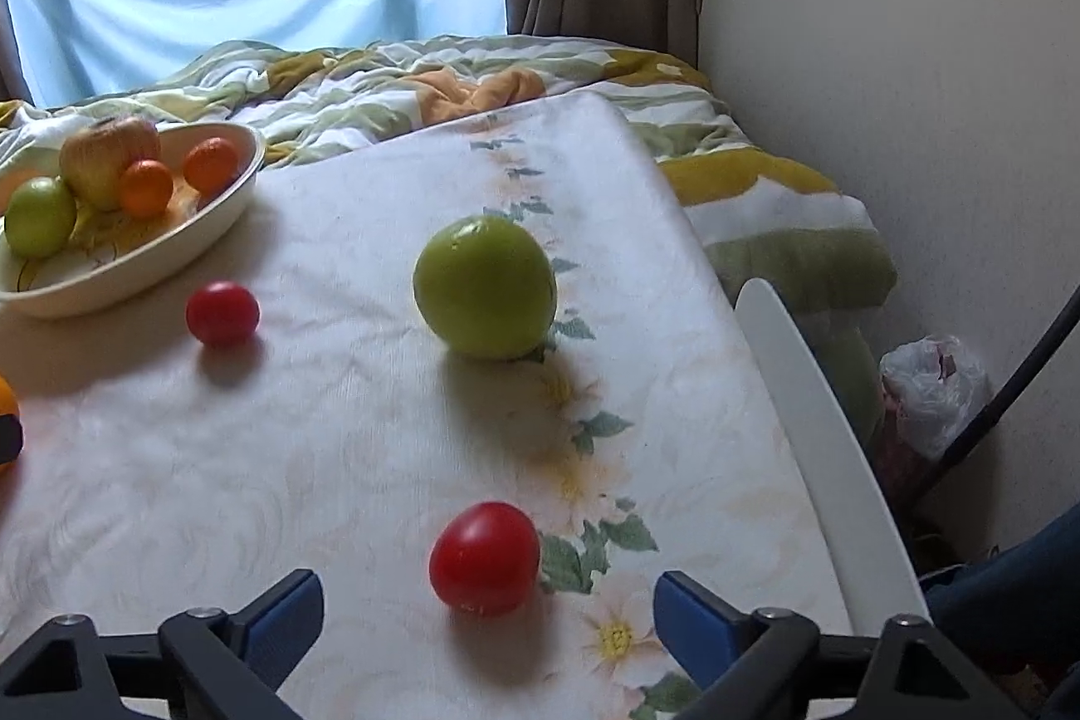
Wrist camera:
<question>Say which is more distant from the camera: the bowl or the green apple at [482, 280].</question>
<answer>The bowl.</answer>
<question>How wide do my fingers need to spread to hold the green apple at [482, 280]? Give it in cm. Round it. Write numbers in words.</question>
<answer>Five centimetres.</answer>
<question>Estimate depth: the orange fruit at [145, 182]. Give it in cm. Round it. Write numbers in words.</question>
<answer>Thirty-one centimetres.</answer>
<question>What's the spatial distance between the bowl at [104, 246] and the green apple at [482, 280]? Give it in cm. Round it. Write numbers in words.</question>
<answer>Twenty-six centimetres.</answer>
